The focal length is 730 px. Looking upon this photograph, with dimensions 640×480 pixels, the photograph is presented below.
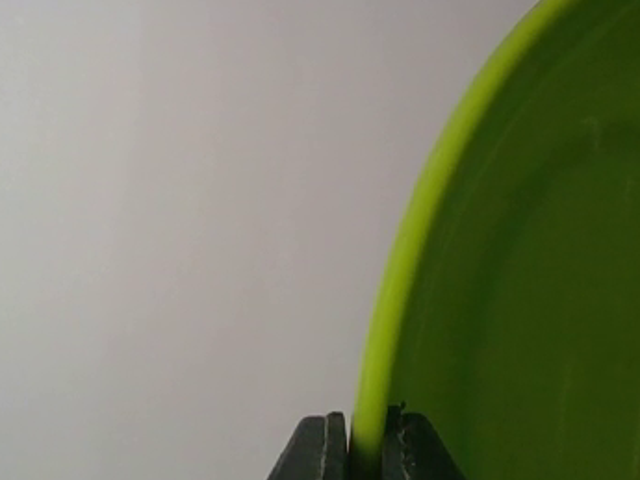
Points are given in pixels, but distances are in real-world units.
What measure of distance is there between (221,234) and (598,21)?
52.0cm

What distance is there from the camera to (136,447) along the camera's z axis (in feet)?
2.141

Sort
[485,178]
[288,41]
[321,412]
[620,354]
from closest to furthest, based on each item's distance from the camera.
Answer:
[485,178] < [620,354] < [288,41] < [321,412]

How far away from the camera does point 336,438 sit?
0.083m

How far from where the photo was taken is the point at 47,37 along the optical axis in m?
0.597

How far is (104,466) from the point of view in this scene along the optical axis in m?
0.653

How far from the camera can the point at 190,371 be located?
2.121ft

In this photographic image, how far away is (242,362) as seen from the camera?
64.9cm

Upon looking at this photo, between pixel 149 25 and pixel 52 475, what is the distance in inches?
15.50

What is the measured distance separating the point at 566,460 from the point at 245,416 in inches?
20.58

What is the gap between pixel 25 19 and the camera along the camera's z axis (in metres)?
0.593

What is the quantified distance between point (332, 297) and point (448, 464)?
0.570 metres

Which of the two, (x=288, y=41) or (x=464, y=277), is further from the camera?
(x=288, y=41)

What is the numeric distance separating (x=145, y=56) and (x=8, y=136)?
130 mm

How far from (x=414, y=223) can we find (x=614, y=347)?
3.87 inches

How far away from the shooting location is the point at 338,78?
61.8 centimetres

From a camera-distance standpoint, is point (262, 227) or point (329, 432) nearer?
point (329, 432)

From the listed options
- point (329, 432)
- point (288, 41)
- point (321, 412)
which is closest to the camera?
point (329, 432)

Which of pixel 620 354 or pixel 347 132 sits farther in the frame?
pixel 347 132

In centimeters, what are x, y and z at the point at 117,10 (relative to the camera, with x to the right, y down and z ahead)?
(-16.7, -19.0, 59.7)

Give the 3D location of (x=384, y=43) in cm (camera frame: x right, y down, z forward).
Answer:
(5.6, -17.0, 61.6)

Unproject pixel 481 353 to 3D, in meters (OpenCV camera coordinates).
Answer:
(0.031, 0.022, 0.140)

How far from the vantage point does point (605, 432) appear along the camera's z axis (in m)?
0.165
